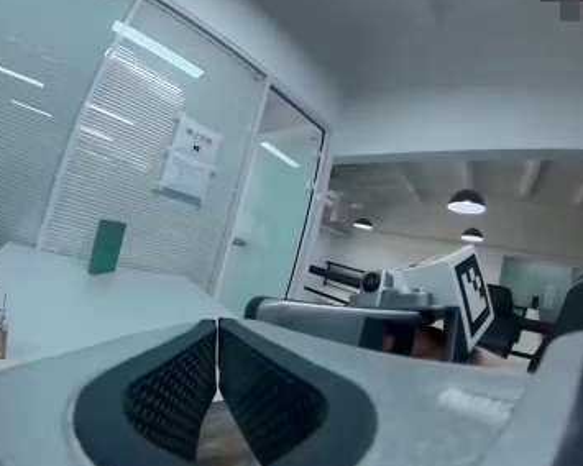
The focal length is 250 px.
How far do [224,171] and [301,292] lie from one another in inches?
55.18

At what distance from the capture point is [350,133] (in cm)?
253.7

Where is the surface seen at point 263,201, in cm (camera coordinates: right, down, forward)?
(-21.5, -25.2, 195.4)

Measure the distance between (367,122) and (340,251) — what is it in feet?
13.659

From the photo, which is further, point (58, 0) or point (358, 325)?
point (58, 0)

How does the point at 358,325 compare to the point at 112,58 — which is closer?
the point at 358,325

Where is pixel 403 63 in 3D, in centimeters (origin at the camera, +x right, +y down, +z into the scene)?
(136.9, -183.4, 244.2)

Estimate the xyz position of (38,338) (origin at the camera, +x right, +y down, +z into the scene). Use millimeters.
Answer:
(-535, 268, 356)

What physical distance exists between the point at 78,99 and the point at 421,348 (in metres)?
1.514

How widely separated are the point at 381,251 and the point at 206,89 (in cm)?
554.4

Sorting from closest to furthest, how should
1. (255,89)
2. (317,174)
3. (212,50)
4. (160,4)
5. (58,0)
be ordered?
1. (58,0)
2. (160,4)
3. (212,50)
4. (255,89)
5. (317,174)

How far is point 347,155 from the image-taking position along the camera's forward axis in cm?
249.3

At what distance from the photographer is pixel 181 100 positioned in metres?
1.276

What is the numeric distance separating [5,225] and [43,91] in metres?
0.709

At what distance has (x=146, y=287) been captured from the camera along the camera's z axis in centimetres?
99.4

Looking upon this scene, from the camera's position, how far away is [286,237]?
224.5cm

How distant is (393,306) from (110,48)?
1.629 metres

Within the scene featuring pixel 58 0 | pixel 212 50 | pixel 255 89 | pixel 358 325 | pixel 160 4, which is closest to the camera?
pixel 358 325

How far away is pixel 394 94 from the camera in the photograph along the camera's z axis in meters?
2.399

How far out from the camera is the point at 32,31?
53.8cm

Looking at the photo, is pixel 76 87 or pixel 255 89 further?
pixel 255 89

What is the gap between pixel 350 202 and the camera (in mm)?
5909

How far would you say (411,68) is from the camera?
2379mm
